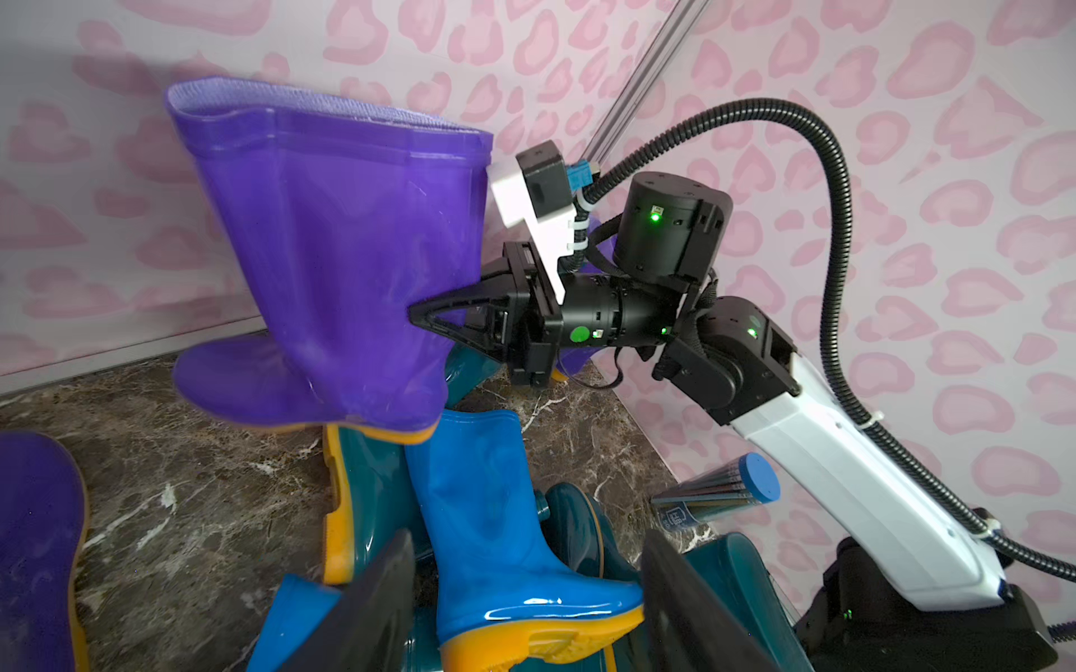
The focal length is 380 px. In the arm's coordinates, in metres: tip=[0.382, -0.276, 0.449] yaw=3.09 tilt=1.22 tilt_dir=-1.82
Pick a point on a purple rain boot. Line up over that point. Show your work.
Purple rain boot: pixel (345, 187)
Going straight down, the gripper lands at: (325, 641)
Offset right in the image ≈ -0.087 m, ignoring height (the point only appears right of the landing spot because of the viewpoint)
Offset up in the image ≈ 0.177 m
Image right, in the arm's axes = (cos(yaw), sin(yaw)) = (cos(3.09), sin(3.09)) = (-0.999, 0.052)
Image up, in the arm's axes = (-sin(yaw), cos(yaw)) = (-0.052, -0.999)
Move = offset right · image right + offset up · image up = -0.087 · (-0.999, 0.052) + 0.177 · (-0.052, -0.999) = (0.078, -0.181) m
New position = tip + move = (0.382, -0.276) + (0.078, -0.181) = (0.460, -0.457) m
Distance to move = √(0.078² + (-0.181)²) = 0.197 m
Lined up to begin with (within 0.02 m)? 0.197 ≥ 0.02, so no
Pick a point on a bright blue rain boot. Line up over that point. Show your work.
Bright blue rain boot: pixel (517, 607)
Going straight down, the gripper lands at: (325, 641)
Offset right in the image ≈ 0.141 m
Offset up in the image ≈ 0.020 m
Image right, in the arm's axes = (cos(yaw), sin(yaw)) = (cos(3.09), sin(3.09)) = (-0.999, 0.052)
Image up, in the arm's axes = (-sin(yaw), cos(yaw)) = (-0.052, -0.999)
Move = offset right · image right + offset up · image up = 0.141 · (-0.999, 0.052) + 0.020 · (-0.052, -0.999) = (-0.142, -0.013) m
New position = tip + move = (0.382, -0.276) + (-0.142, -0.013) = (0.240, -0.289) m
Distance to move = √((-0.142)² + (-0.013)²) = 0.143 m
Lined up to begin with (within 0.02 m)? 0.143 ≥ 0.02, so no
